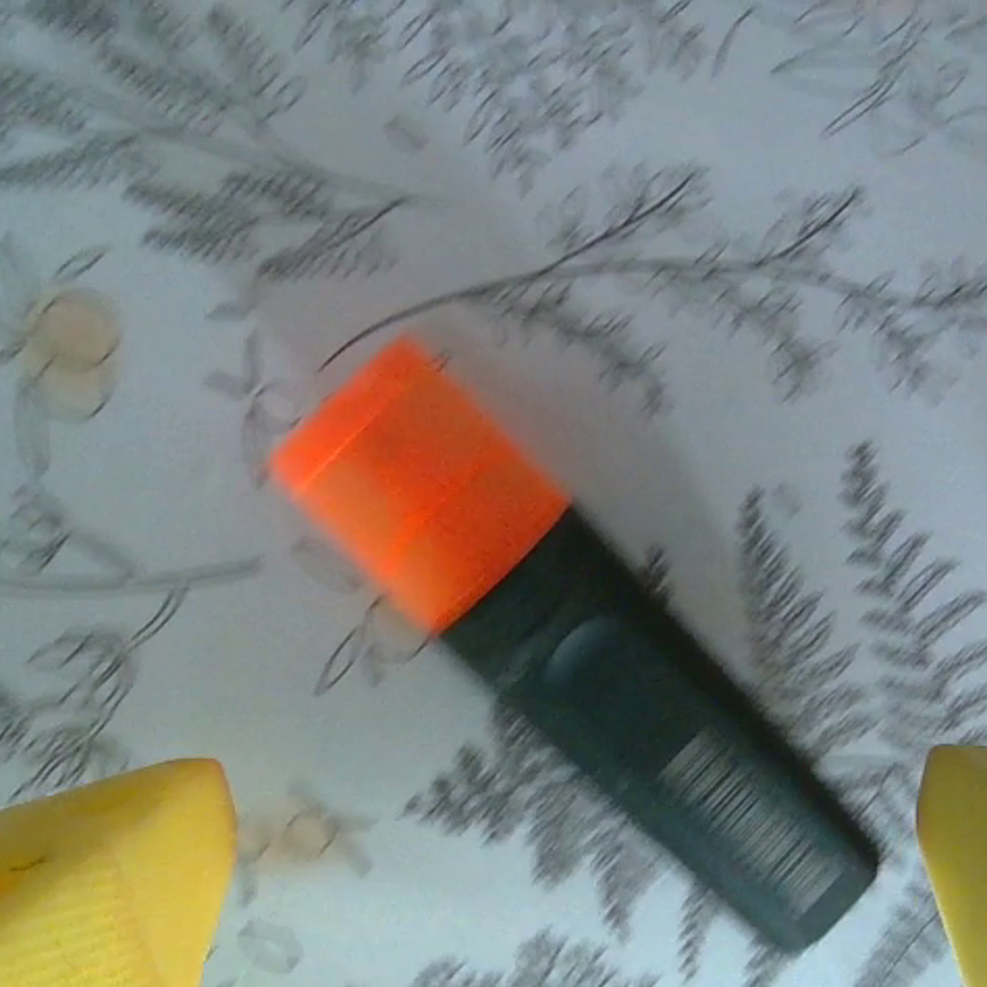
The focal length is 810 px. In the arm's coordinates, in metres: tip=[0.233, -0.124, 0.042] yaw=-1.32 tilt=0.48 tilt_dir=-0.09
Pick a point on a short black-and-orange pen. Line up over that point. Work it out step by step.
Short black-and-orange pen: pixel (574, 643)
Going straight down, the gripper lands at: (552, 748)
Error right in the picture ≈ 0.003 m
Error up in the picture ≈ 0.015 m
Picture right, in the arm's axes = (cos(yaw), sin(yaw)) = (cos(-1.32), sin(-1.32)) = (0.248, -0.969)
Picture up, in the arm's axes = (-sin(yaw), cos(yaw)) = (0.969, 0.248)
Move = error right × picture right + error up × picture up = 0.003 × (0.248, -0.969) + 0.015 × (0.969, 0.248) = (0.015, 0.001) m
Target = tip + move = (0.233, -0.124) + (0.015, 0.001) = (0.248, -0.123) m
Length of the move = √(0.015² + 0.001²) = 0.015 m
Already lined up (within 0.02 m)? 0.015 < 0.02, so yes
